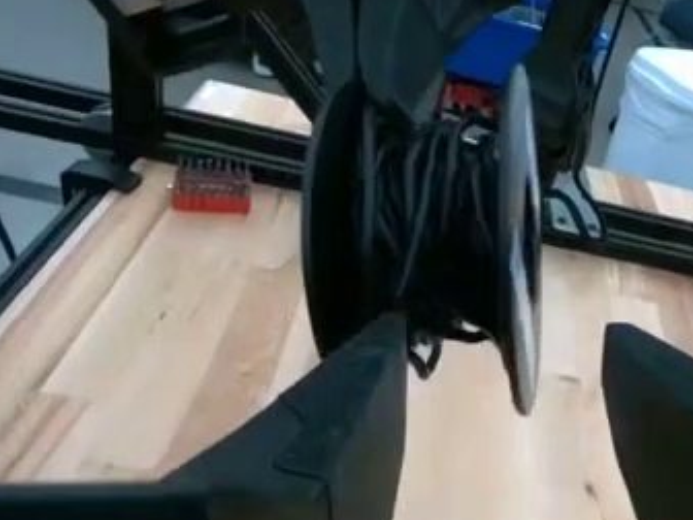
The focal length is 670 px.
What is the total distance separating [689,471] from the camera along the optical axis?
71mm

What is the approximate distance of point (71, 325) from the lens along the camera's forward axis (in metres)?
0.477

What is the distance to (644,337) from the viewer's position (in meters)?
0.091

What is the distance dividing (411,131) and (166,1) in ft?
0.381

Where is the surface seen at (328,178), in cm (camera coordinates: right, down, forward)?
(-0.3, -1.4, 11.3)

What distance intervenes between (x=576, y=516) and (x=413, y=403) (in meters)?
0.127

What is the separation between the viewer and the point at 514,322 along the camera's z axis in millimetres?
109

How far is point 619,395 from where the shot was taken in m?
0.091

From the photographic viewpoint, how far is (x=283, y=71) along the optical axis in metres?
0.570

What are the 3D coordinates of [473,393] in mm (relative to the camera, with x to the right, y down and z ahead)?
(92, 95, 472)

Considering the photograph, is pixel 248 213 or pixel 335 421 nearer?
pixel 335 421

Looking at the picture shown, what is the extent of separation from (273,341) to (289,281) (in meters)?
0.067

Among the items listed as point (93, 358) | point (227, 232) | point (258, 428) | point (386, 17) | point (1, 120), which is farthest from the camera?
point (1, 120)

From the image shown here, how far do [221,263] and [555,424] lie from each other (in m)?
0.283

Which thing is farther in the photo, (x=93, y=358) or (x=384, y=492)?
(x=93, y=358)

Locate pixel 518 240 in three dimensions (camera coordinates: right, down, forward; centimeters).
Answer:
(3.0, -0.3, 11.1)

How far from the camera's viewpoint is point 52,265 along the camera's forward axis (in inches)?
20.50

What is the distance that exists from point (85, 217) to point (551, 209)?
1.347ft

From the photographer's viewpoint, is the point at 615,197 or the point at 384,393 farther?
the point at 615,197

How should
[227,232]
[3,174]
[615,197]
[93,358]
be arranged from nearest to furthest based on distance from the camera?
[93,358] → [227,232] → [615,197] → [3,174]

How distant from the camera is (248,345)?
1.582ft

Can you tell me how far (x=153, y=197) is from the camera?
598mm

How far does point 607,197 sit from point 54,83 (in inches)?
22.96
